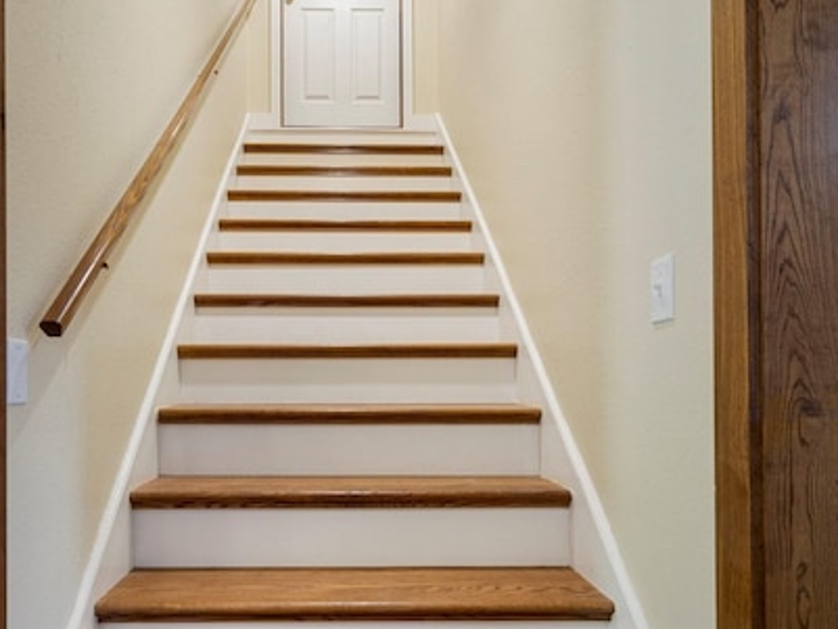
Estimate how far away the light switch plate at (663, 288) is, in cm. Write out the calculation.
Endpoints: (662, 256), (663, 322)
Actual span ~ 12.0 cm
Apparent span = sqrt((663 - 662)**2 + (322 - 256)**2) = 66 px
Focal length ~ 720 px
Depth = focal length * actual span / apparent span = 720 * 12.0 / 66 = 130.9 cm
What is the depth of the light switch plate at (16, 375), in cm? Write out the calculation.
Endpoints: (18, 337), (18, 404)
Actual span ~ 10.8 cm
Apparent span = 404 - 337 = 67 px
Depth = focal length * actual span / apparent span = 720 * 10.8 / 67 = 116.1 cm
